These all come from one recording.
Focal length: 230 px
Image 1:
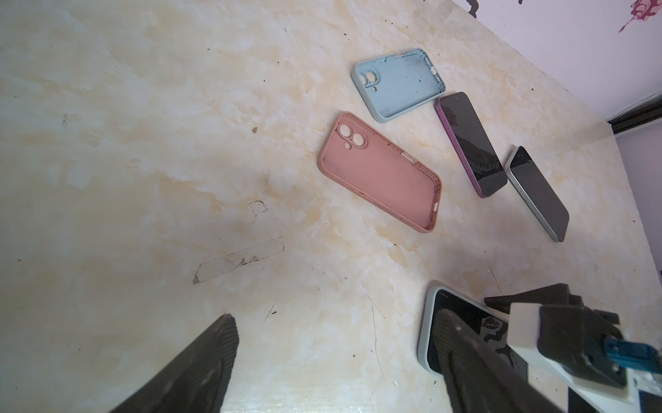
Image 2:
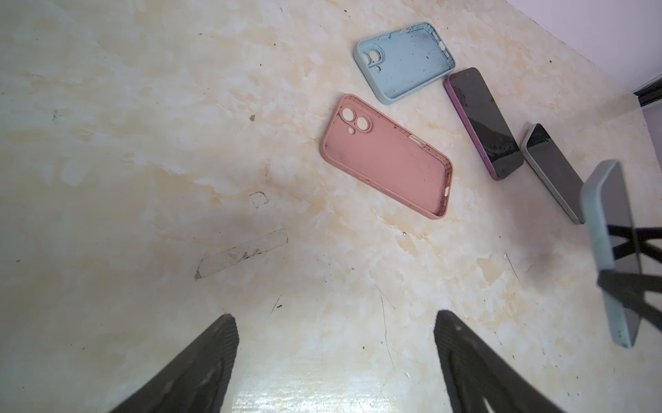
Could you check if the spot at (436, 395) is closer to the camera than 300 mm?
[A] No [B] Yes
B

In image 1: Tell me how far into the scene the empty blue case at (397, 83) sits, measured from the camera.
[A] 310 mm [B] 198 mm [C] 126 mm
A

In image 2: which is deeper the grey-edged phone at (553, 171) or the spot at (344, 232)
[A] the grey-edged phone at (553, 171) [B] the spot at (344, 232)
A

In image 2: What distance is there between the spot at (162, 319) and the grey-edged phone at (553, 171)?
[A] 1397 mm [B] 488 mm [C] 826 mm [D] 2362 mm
B

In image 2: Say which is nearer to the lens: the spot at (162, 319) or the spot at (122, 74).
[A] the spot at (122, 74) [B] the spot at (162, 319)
B

